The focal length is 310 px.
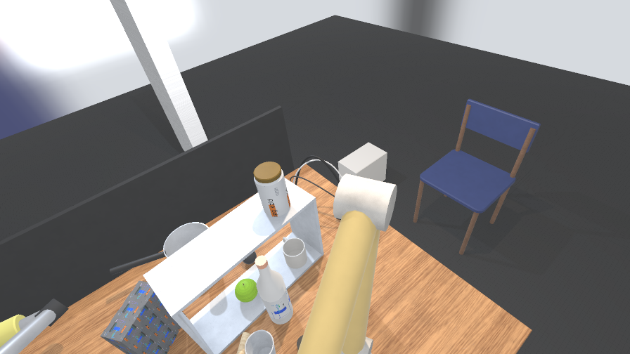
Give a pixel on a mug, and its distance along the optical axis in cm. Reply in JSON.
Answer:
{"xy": [294, 249], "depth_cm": 114.5}

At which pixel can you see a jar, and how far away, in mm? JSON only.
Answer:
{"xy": [272, 188], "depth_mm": 814}

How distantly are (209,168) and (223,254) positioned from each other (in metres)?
0.624

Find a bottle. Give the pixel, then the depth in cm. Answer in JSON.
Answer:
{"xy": [273, 292], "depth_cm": 84.4}

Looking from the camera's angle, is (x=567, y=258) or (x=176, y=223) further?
(x=567, y=258)

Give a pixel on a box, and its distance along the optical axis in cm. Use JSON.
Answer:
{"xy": [142, 324], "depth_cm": 83.2}

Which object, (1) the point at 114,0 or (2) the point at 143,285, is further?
(1) the point at 114,0

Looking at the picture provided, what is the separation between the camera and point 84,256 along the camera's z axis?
118.8cm

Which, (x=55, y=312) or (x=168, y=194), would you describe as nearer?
(x=55, y=312)

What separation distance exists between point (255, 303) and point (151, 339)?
303 millimetres

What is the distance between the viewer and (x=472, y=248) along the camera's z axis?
2135 mm

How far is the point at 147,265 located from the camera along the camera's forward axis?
118.1cm

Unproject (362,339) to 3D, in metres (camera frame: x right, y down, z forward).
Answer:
(0.114, 0.390, 0.749)

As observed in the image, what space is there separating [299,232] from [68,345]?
81.2 cm

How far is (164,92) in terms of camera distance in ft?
8.277

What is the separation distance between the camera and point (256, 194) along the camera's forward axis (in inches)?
38.18

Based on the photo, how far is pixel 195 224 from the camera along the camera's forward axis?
1.194 meters

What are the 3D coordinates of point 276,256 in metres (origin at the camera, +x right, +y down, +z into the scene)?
(-0.140, 0.291, 1.139)

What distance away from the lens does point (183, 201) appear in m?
1.351

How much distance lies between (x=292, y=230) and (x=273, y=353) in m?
0.449

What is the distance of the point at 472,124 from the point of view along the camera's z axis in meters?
2.002
